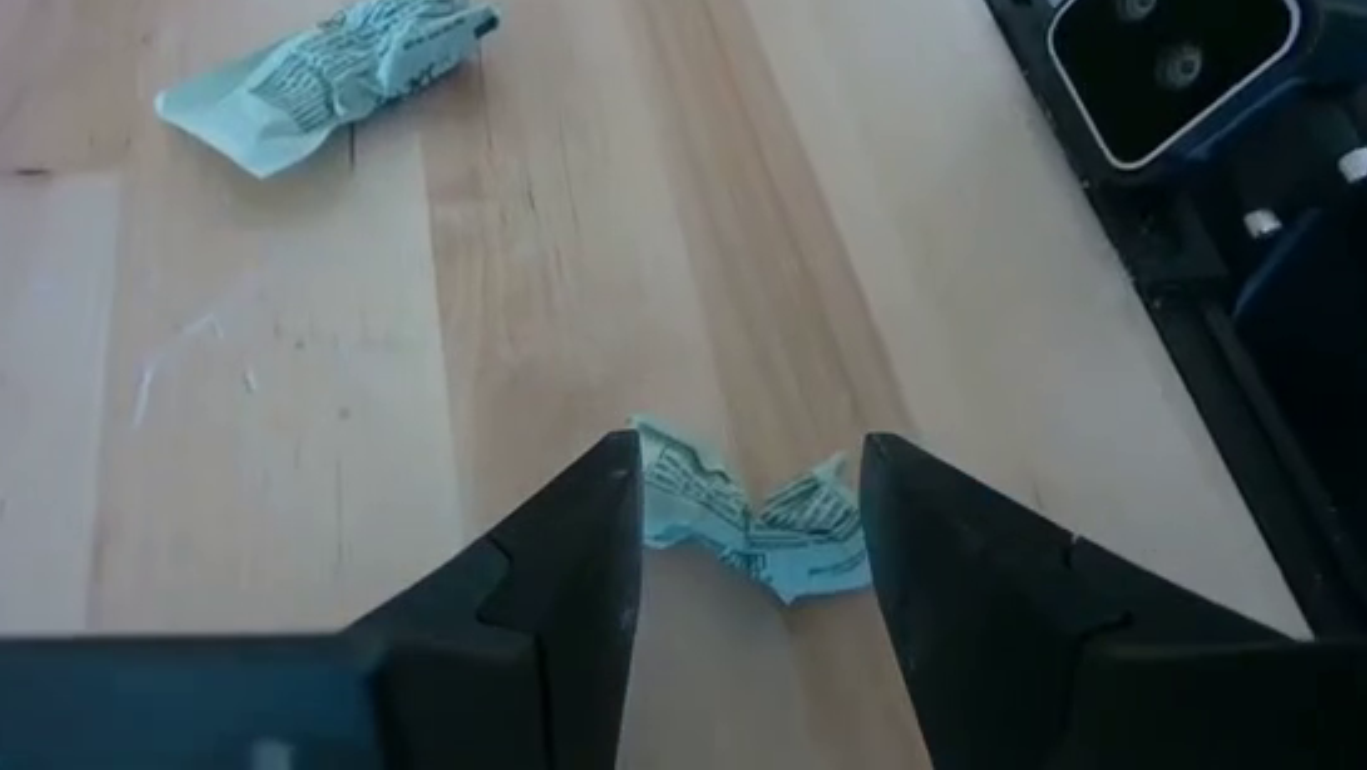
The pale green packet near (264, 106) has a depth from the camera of 13.1 centimeters.
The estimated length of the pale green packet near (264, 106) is 5.3 centimeters.
